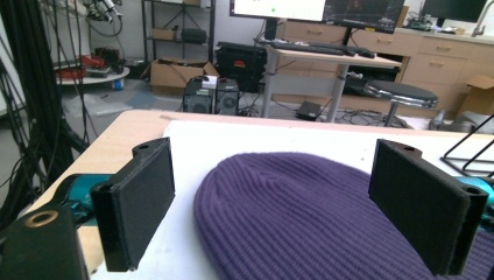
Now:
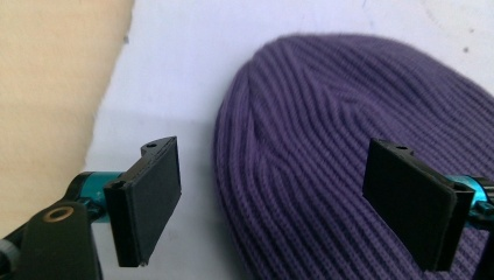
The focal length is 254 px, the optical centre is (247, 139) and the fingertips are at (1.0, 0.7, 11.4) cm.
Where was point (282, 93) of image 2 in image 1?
[232, 176]
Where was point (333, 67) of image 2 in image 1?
[263, 164]
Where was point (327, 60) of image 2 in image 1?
[260, 162]
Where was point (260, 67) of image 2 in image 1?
[221, 166]
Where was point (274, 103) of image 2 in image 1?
[227, 179]
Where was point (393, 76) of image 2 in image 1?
[298, 166]
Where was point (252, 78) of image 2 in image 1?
[216, 171]
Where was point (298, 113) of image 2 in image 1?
[242, 184]
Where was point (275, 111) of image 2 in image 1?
[228, 183]
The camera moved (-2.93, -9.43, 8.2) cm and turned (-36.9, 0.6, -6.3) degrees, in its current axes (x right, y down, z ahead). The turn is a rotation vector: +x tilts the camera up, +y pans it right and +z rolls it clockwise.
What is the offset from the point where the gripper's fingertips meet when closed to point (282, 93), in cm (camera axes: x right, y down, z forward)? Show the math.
In image 1: (232, 176)
Lens distortion: small
Corrected for the turn = (232, 176) rotated by (36.9, -0.6, 6.3) degrees = (233, -2)
Parallax in y = -2 - 93 = -95 px
Pixels from centre = -2 - 139 = -141 px
Depth = (focal length * move down - pixels from centre * move ahead) / parallax = (254 * (-9.43) - (-141) * 8.2) / (-95) = (-2395.22 - (-1156.2)) / (-95) = -1239.02 / (-95) = 13.0 cm
Right of the camera = (x - centre x) * depth / focal length = (282 - 247) * 13.0 / 254 = 1.8 cm
Down from the camera = (y - centre y) * depth / focal length = (93 - 139) * 13.0 / 254 = -2.4 cm
From the fingertips = (right, down, depth) - fingertips = (1.8, -2.4, 13.0) - (1.0, 0.7, 11.4) = (0.8, -3.1, 1.6) cm
Would the fingertips close on that exact spot? no
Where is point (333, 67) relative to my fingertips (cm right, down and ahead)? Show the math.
In image 1: (263, 164)
Lens distortion: small
Corrected for the turn = (263, 164) rotated by (36.9, -0.6, 6.3) degrees = (270, -13)
Parallax in y = -13 - 67 = -80 px
Pixels from centre = -13 - 139 = -152 px
Depth = (focal length * move down - pixels from centre * move ahead) / parallax = (254 * (-9.43) - (-152) * 8.2) / (-80) = (-2395.22 - (-1246.4)) / (-80) = -1148.82 / (-80) = 14.4 cm
Right of the camera = (x - centre x) * depth / focal length = (333 - 247) * 14.4 / 254 = 4.9 cm
Down from the camera = (y - centre y) * depth / focal length = (67 - 139) * 14.4 / 254 = -4.1 cm
From the fingertips = (right, down, depth) - fingertips = (4.9, -4.1, 14.4) - (1.0, 0.7, 11.4) = (3.9, -4.8, 3.0) cm
Would the fingertips close on that exact spot? no
